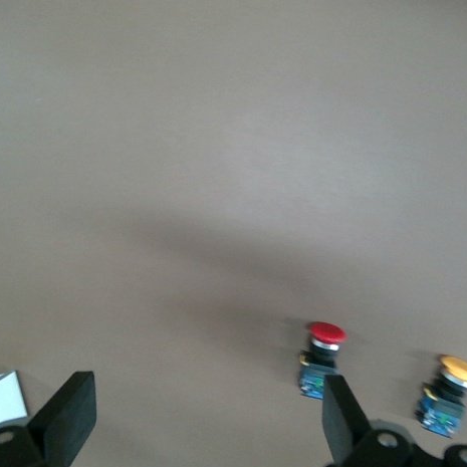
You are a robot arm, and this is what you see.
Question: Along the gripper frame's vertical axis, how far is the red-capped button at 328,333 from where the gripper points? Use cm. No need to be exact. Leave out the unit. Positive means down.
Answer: 7

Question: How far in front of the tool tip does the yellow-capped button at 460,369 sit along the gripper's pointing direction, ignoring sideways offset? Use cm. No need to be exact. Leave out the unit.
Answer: 23

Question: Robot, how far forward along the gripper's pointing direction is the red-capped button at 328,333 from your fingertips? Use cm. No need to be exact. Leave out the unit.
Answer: 25

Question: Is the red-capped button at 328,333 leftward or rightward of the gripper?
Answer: right

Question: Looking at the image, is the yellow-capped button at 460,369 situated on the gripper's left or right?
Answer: right

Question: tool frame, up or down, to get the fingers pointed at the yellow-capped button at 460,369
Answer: down

